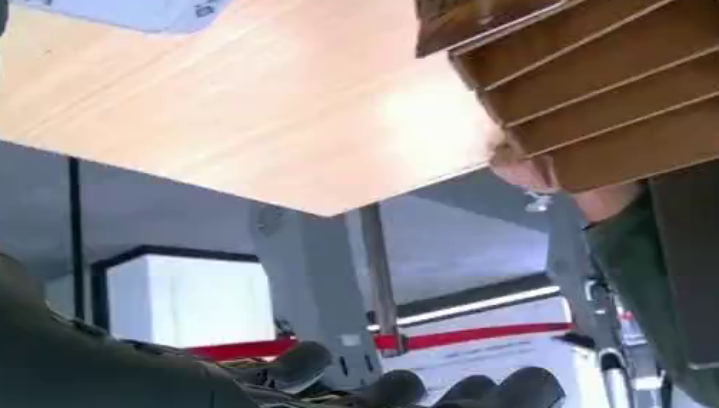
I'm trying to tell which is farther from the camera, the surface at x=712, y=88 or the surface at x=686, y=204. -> The surface at x=686, y=204
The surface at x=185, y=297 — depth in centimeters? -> 372.7 cm
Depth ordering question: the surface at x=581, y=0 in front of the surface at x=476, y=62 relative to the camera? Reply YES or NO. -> YES
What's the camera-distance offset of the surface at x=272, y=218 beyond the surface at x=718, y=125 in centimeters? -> 141.3 cm
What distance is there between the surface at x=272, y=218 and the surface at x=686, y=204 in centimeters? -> 142.9 cm
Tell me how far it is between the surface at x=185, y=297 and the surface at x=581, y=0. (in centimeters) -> 372.0 cm
